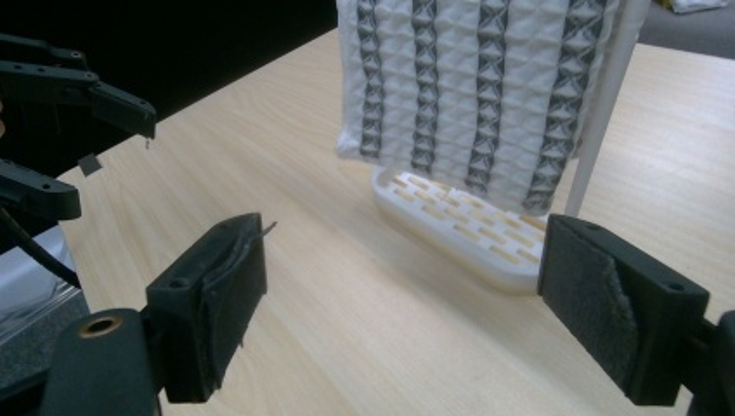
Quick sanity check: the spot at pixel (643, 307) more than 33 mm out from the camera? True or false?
true
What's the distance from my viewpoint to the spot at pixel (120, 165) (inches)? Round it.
18 in
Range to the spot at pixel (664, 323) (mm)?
63 mm
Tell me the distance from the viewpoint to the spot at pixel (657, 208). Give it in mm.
274 mm
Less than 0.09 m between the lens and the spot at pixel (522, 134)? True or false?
false
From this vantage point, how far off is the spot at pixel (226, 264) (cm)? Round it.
7 cm
